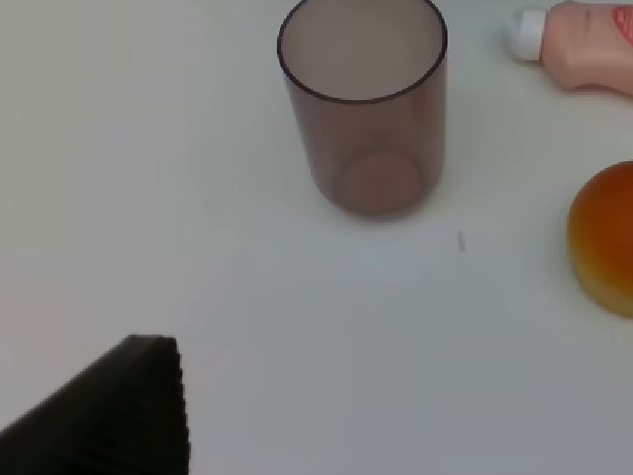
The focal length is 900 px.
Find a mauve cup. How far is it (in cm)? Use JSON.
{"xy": [361, 48], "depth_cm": 39.0}
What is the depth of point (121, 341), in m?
0.389
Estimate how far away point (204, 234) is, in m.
0.424
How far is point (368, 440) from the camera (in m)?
0.367
